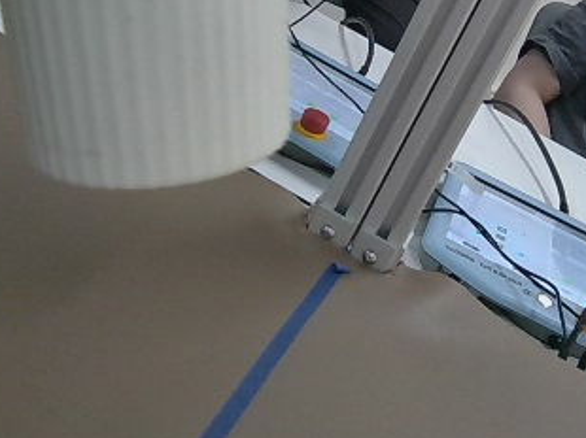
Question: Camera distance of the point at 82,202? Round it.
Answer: 0.54 metres

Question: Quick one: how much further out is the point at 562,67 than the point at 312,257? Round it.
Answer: 0.86 metres

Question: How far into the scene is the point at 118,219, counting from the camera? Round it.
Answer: 0.54 metres

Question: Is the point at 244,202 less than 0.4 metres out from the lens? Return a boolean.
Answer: false

